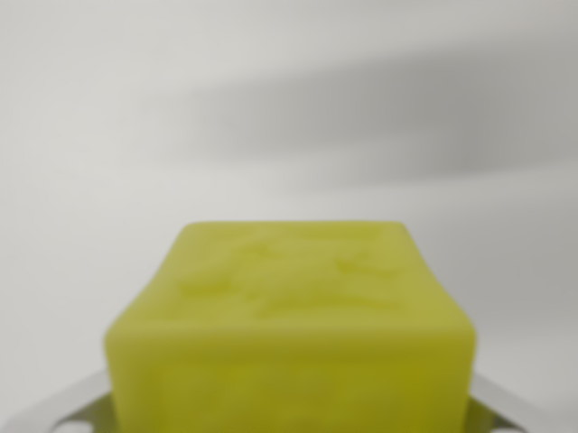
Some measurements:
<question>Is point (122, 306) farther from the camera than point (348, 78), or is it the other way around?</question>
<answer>point (122, 306)</answer>
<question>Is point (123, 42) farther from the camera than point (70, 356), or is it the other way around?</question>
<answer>point (70, 356)</answer>
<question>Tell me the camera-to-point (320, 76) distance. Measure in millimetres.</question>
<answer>278</answer>
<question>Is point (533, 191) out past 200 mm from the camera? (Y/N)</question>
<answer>Y</answer>
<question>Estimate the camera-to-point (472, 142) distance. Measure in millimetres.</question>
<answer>290</answer>
